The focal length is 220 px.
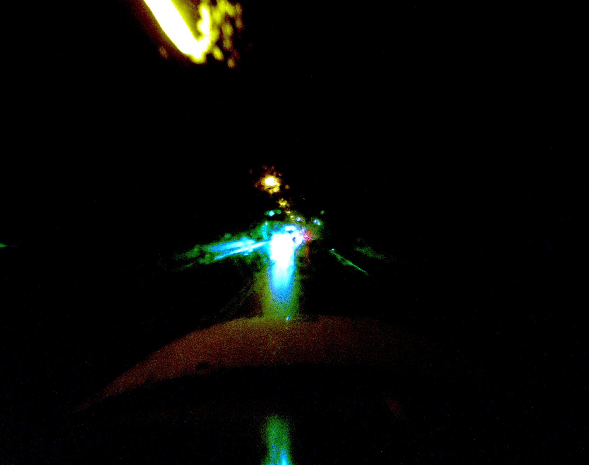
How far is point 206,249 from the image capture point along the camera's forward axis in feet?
50.7

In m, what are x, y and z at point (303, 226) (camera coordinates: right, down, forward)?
(0.56, -0.57, 26.19)

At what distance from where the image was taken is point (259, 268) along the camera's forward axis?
893 cm

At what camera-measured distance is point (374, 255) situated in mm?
10346

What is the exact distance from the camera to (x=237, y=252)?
17559 mm

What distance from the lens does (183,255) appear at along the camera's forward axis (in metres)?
12.2

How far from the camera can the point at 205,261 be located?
11.8 m

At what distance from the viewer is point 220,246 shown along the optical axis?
18.3 metres

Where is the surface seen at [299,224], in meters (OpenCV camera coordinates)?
(0.05, -0.82, 26.08)

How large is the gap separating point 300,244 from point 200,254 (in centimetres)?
1337

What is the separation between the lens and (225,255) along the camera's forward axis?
1500cm

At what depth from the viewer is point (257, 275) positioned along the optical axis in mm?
7557

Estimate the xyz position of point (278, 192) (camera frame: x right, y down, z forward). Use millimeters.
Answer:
(-1807, -3410, 19790)

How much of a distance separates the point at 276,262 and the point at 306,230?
15.4 metres
